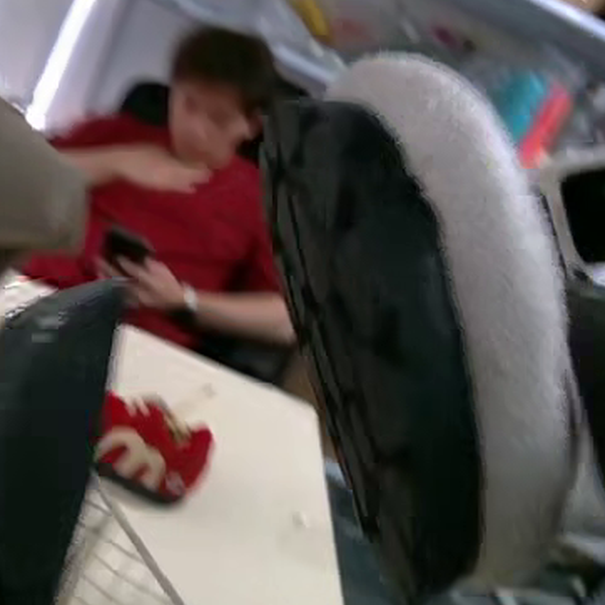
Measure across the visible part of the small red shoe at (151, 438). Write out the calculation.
Actual span ≈ 6.9 cm
Edge pixels: (128, 489), (166, 409)
Apparent span = √((166 - 128)² + (489 - 409)²) = 89 px
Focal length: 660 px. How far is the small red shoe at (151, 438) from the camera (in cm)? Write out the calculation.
Depth = focal length × actual span / apparent span = 660 × 6.9 / 89 = 51.2 cm
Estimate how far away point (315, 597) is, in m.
0.505
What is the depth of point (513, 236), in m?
0.081
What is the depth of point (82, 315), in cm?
8.6
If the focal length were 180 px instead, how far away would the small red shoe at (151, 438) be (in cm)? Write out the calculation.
Depth = focal length × actual span / apparent span = 180 × 6.9 / 89 = 14.0 cm
